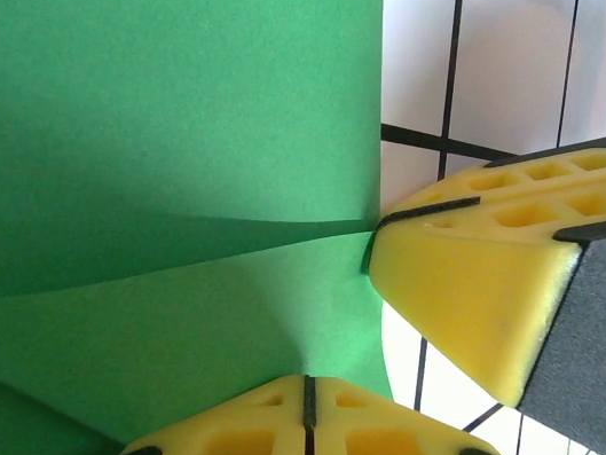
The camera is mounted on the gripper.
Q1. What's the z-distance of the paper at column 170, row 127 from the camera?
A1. Around 6.9 cm.

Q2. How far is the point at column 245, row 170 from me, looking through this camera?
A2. Around 8.0 cm.

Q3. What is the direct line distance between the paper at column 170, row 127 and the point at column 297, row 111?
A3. Around 2.7 cm.

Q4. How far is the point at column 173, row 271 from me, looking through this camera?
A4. Around 7.1 cm.

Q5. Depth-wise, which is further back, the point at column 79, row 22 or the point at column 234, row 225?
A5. The point at column 234, row 225.

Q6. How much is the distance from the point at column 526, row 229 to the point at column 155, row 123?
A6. Around 6.6 cm.

